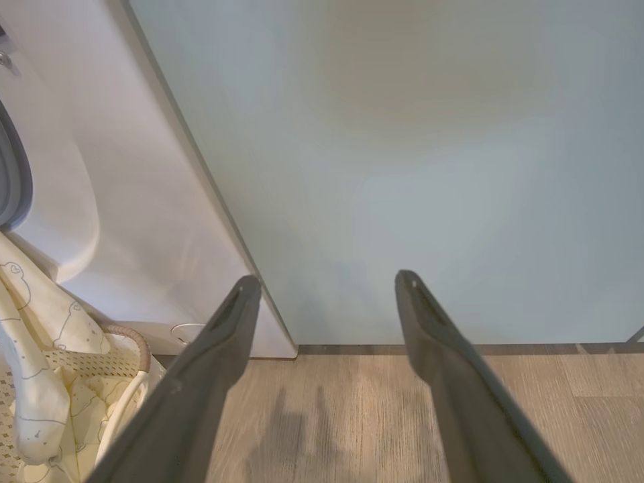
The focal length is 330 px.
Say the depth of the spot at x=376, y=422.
0.444m
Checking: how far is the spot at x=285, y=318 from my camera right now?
0.390m
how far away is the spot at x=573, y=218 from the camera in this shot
0.239m
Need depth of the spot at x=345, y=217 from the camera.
0.256m
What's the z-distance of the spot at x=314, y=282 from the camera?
0.329m
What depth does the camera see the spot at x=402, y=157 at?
0.211m
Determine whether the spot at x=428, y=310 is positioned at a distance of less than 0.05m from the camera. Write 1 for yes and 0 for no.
0
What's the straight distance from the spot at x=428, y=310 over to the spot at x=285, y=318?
0.327m
